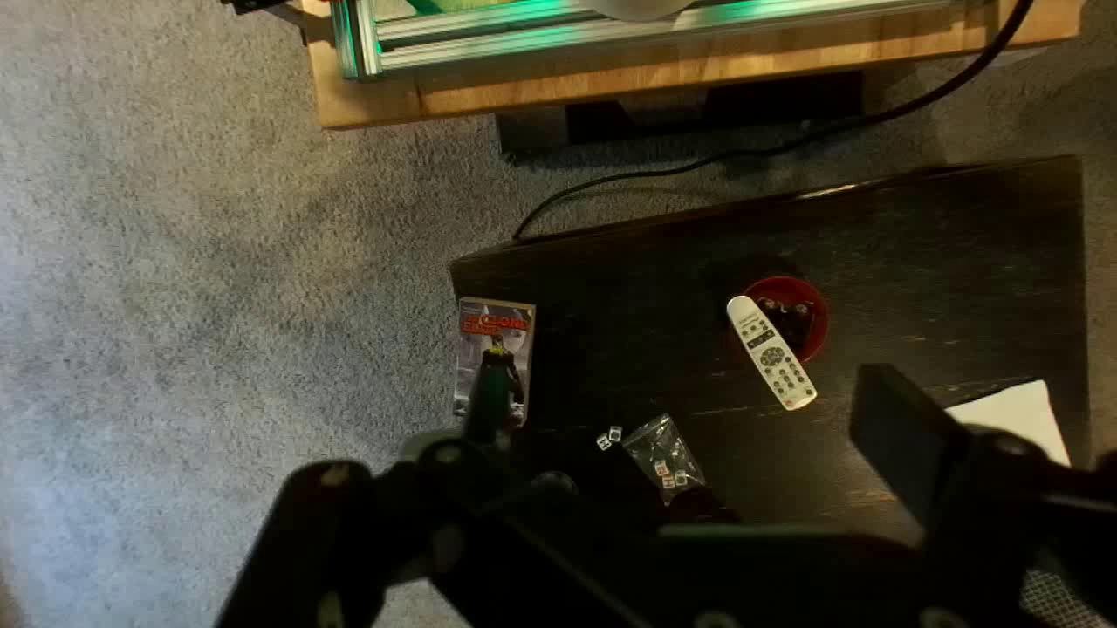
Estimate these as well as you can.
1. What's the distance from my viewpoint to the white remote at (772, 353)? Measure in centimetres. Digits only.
78.1
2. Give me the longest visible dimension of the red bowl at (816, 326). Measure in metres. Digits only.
0.106
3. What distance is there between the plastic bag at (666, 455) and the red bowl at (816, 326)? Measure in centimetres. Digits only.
28.1
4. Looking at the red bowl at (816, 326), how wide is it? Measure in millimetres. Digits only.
67
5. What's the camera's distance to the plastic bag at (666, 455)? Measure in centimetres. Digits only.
92.0
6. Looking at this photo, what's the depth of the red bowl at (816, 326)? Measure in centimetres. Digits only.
79.2
